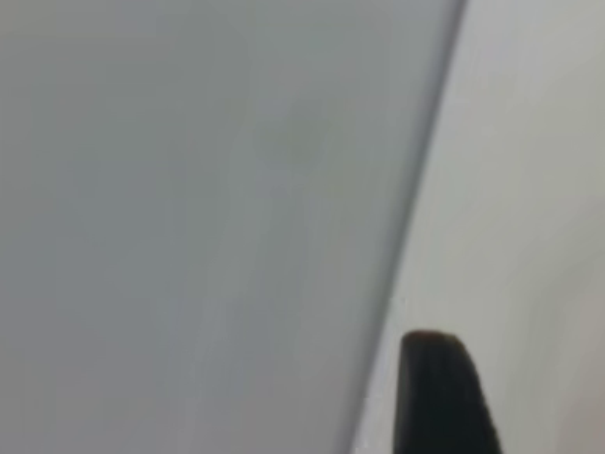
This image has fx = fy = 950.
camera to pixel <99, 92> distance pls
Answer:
53.4 centimetres
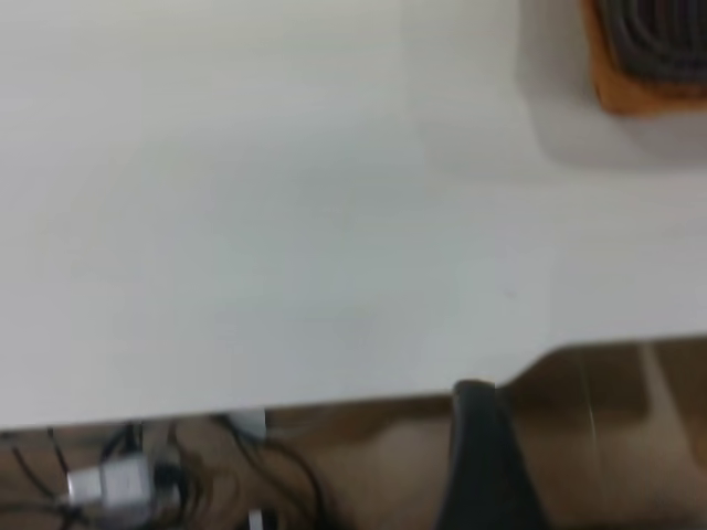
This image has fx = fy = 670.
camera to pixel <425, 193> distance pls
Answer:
46.5 centimetres
